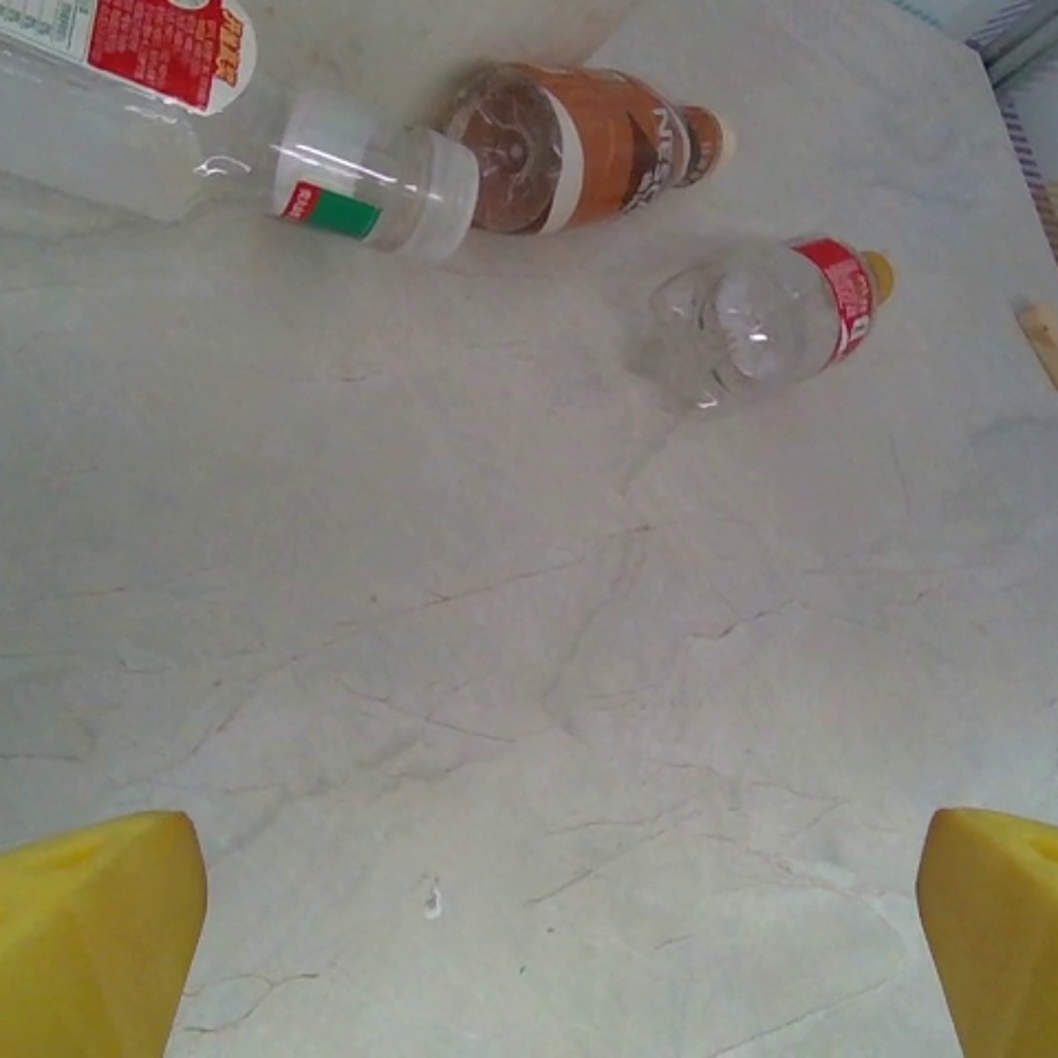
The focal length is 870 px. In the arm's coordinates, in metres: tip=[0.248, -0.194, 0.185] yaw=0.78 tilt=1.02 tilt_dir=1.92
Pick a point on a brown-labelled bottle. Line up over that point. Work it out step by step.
Brown-labelled bottle: pixel (574, 148)
Spot straight below the gripper: (188, 899)
Gap right in the picture ≈ 0.070 m
Gap up in the picture ≈ 0.236 m
Picture right, in the arm's axes = (cos(yaw), sin(yaw)) = (cos(0.78), sin(0.78)) = (0.711, 0.703)
Picture up, in the arm's axes = (-sin(yaw), cos(yaw)) = (-0.703, 0.711)
Move = gap right × picture right + gap up × picture up = 0.070 × (0.711, 0.703) + 0.236 × (-0.703, 0.711) = (-0.116, 0.217) m
Target = tip + move = (0.248, -0.194) + (-0.116, 0.217) = (0.132, 0.023) m
Length of the move = √((-0.116)² + 0.217²) = 0.246 m
Lined up to begin with (within 0.02 m)? 0.246 ≥ 0.02, so no
